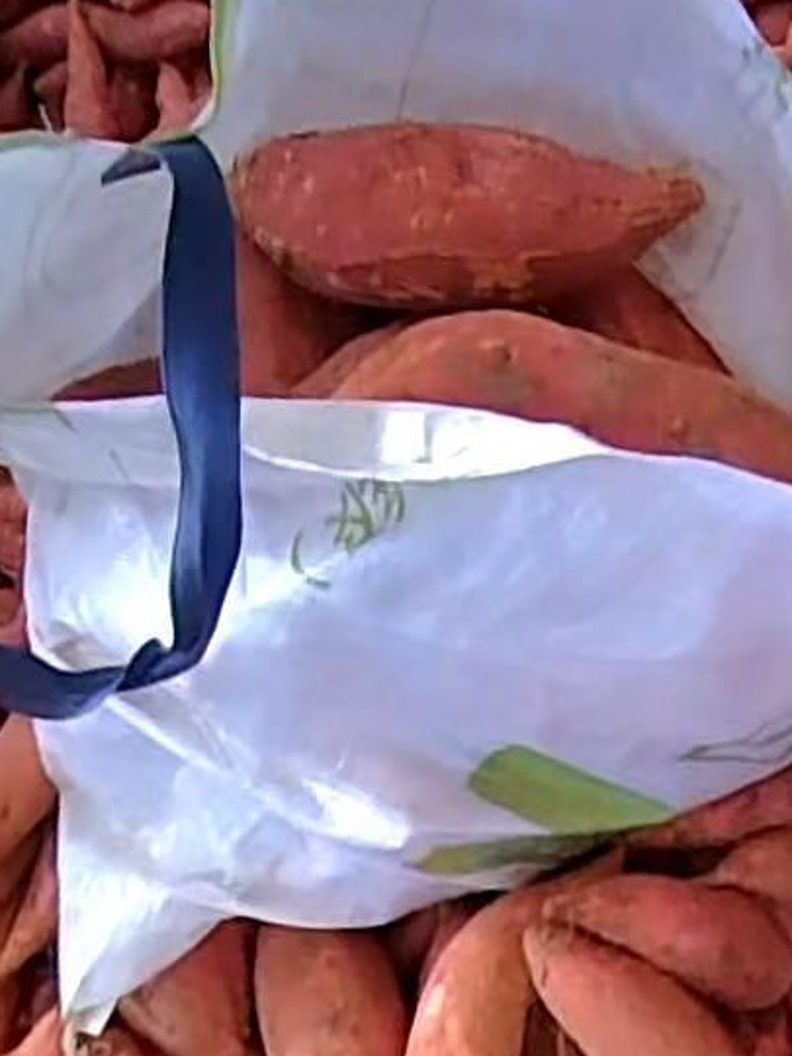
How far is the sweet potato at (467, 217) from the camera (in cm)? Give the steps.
Opposite edges: (233, 204), (702, 204)
Real span: about 18.6 cm
Span in the image = 702 - 233 = 469 px
Focal length: about 1200 px
Distance = focal length * real span / span in the image = 1200 * 18.6 / 469 = 47.6 cm
